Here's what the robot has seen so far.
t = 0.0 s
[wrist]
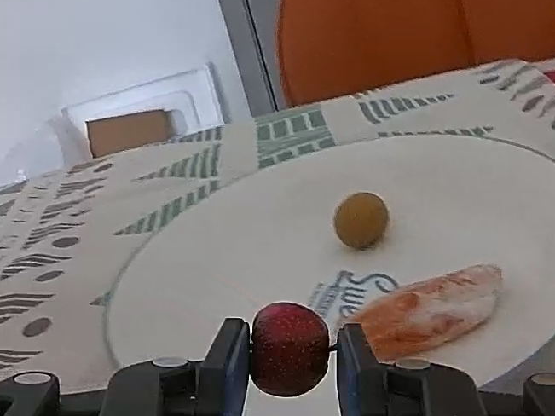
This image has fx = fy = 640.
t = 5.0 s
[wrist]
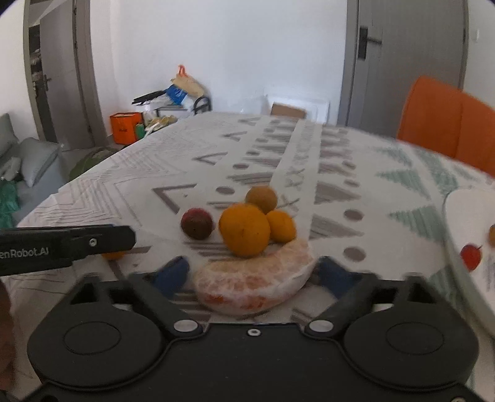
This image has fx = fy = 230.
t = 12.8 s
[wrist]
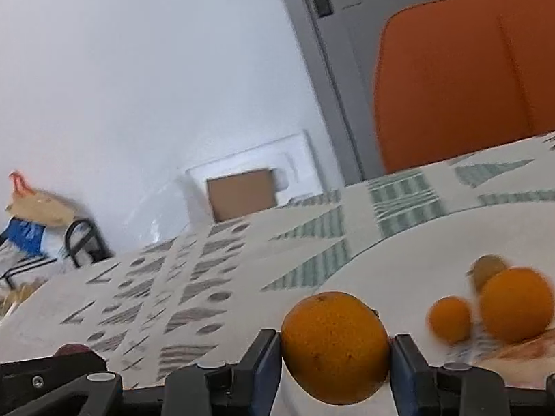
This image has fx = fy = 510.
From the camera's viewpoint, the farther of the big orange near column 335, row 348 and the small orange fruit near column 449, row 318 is the small orange fruit.
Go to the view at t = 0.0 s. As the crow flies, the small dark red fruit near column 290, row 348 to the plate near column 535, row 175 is 0.19 m.
